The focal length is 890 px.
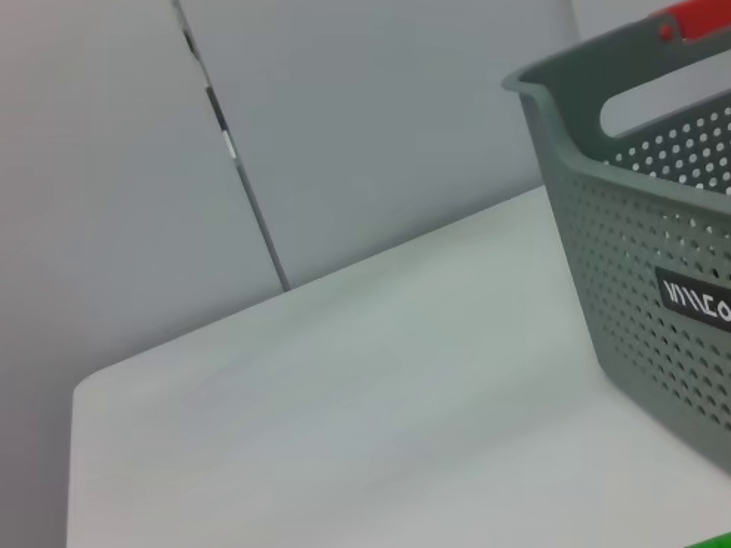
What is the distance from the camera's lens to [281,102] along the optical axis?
88.6cm

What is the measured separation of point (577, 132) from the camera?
0.55 m

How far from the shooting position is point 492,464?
52.2 centimetres

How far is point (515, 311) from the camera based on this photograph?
0.69 metres

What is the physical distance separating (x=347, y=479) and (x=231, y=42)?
0.47m

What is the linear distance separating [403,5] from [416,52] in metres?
0.05

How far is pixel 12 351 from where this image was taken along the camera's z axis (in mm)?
881

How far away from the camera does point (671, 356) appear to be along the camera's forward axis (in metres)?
0.45

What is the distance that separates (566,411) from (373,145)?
1.457 feet

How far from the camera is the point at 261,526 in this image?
21.48 inches

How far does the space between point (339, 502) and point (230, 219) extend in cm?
43.1

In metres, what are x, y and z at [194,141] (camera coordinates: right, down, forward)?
(-0.167, -0.130, 0.878)

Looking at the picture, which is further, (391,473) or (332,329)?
(332,329)

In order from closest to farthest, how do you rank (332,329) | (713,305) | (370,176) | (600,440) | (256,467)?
(713,305), (600,440), (256,467), (332,329), (370,176)

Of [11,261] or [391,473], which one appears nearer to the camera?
[391,473]

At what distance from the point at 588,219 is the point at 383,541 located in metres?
0.21

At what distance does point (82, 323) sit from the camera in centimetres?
89.0

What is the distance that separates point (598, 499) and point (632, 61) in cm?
26.8

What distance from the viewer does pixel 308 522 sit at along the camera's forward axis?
0.53 meters

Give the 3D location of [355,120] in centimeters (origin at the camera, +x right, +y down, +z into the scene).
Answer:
(-1.0, -15.6, 90.7)

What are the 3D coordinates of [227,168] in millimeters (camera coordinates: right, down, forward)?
(-138, -106, 892)

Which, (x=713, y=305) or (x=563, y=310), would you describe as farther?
(x=563, y=310)

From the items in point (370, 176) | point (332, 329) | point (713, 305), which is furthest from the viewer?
point (370, 176)
